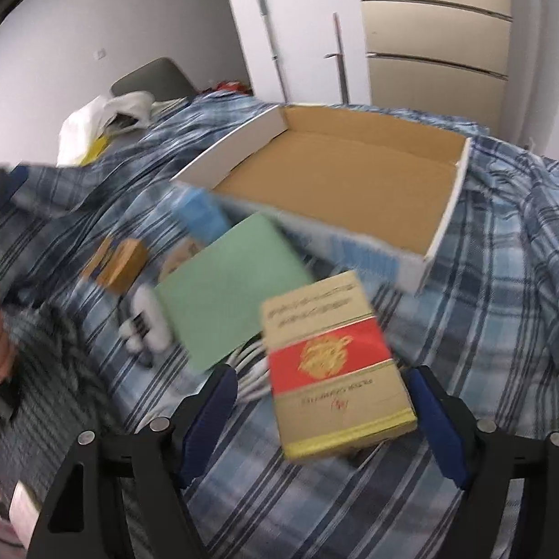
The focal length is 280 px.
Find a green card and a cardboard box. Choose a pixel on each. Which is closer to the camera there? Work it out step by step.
Green card: at (211, 300), depth ≈ 16.9 cm
Cardboard box: at (339, 389), depth ≈ 10.4 cm
Compare the depths: 10.4 < 16.9
Closer: cardboard box
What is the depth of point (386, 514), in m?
0.111
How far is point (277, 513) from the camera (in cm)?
11.7
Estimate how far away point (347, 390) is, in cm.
10.3
